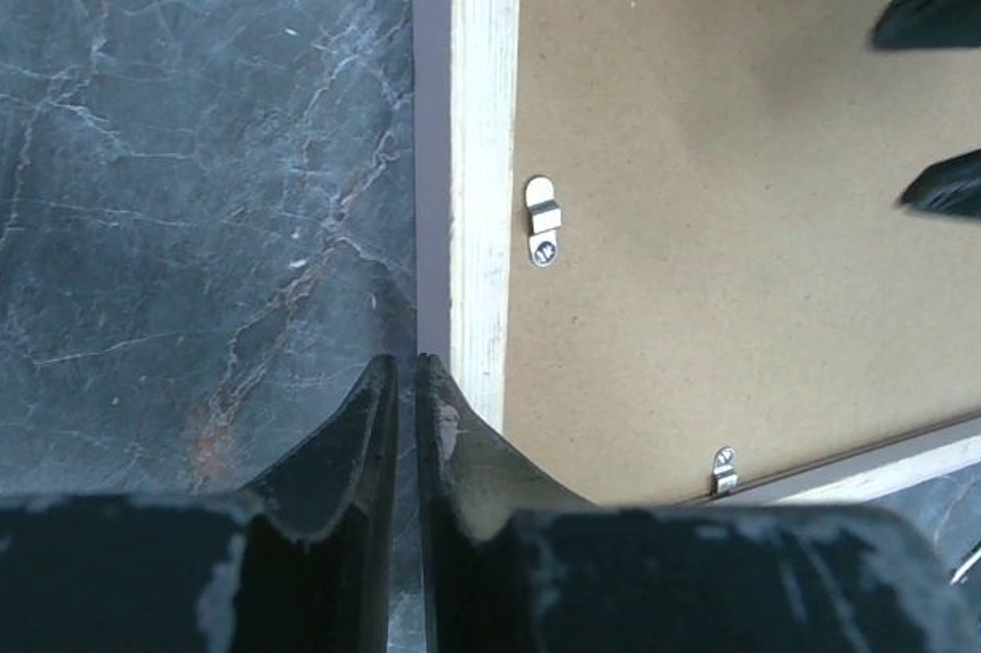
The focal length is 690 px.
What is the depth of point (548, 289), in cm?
17.8
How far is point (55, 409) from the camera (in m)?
0.152
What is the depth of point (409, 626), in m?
0.212
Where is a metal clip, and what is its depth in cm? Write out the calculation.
Location: (545, 213)
Endpoints: (541, 176), (547, 265)
Size in the image = √((547 − 541)² + (265 − 176)²) = 89 px
Physical size ≈ 2.3 cm
Distance from the camera = focal length × physical size / size in the image = 690 × 2.3 / 89 = 17.8 cm
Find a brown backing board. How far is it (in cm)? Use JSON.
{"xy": [785, 321], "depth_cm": 21.6}
